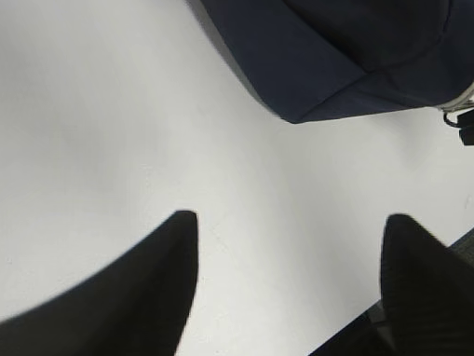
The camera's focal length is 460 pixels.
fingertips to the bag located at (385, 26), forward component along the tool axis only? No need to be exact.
108 millimeters

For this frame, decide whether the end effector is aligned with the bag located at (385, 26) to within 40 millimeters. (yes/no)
no

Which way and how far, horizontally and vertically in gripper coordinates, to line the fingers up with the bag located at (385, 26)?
40 millimeters right, then 54 millimeters up

